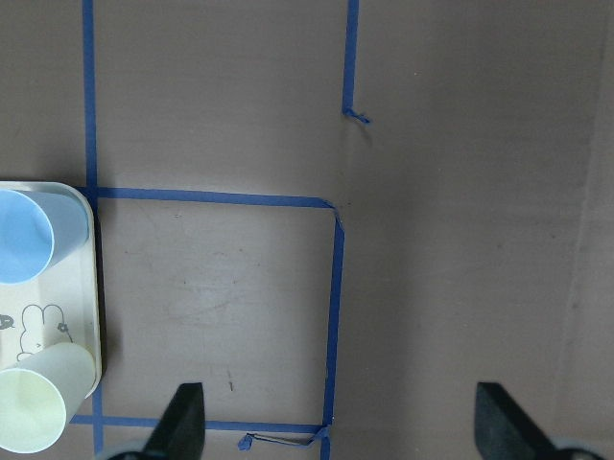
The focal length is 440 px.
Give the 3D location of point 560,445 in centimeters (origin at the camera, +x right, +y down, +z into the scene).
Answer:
(27.2, 23.1, 47.9)

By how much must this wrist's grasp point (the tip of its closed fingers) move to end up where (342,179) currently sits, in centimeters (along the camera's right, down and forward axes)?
(1.9, -10.8, 27.0)

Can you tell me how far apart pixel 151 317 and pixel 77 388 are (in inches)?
3.51

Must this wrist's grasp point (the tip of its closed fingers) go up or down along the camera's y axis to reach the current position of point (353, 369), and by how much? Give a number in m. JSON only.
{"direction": "down", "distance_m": 0.086}

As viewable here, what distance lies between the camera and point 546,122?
0.424m

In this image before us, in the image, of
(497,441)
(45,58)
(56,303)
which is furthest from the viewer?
(56,303)

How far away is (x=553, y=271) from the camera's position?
0.448 metres

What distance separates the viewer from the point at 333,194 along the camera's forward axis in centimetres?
43.2

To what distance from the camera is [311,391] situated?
46.5cm

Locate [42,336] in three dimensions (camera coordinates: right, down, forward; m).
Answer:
(-0.272, 0.107, 0.453)

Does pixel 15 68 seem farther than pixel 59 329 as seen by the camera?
No

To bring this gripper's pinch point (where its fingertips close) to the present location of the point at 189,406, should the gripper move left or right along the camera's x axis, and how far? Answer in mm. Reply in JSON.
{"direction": "left", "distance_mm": 47}

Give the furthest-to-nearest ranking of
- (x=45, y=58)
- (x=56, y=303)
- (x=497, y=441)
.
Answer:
(x=56, y=303) → (x=45, y=58) → (x=497, y=441)

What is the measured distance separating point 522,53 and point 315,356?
35.5cm

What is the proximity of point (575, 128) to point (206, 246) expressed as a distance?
374 millimetres

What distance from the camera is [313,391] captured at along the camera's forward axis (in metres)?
0.465

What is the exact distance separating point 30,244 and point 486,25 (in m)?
0.474

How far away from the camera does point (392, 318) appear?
1.488 feet

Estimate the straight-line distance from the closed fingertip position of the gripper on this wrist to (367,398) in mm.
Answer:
332

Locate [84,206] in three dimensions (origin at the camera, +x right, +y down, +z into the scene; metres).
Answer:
(-0.213, -0.024, 0.422)

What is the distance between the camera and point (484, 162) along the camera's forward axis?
42.9 centimetres

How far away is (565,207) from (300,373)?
31.3cm

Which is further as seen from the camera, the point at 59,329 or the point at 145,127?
the point at 59,329

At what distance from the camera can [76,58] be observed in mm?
410

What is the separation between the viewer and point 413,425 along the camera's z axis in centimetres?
47.3

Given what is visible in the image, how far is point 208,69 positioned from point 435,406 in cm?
40.9
